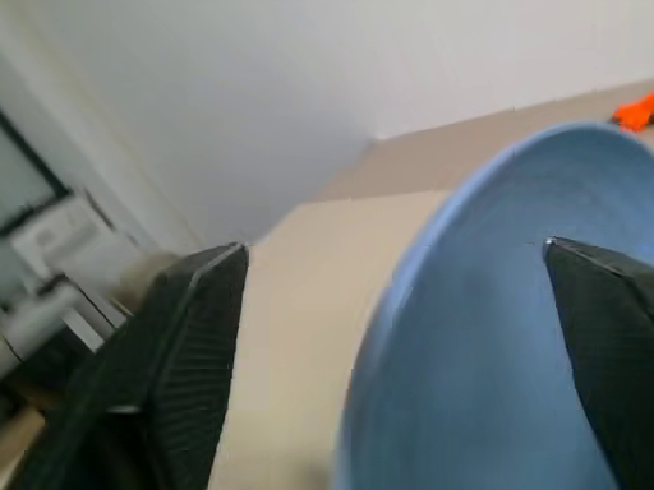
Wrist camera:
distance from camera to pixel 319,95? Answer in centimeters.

85.6 centimeters

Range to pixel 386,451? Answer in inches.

4.3 inches

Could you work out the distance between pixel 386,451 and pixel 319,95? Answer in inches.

31.7 inches

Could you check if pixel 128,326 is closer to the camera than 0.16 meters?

yes

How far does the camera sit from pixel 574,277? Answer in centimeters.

8.8 centimeters

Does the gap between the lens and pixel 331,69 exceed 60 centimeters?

yes

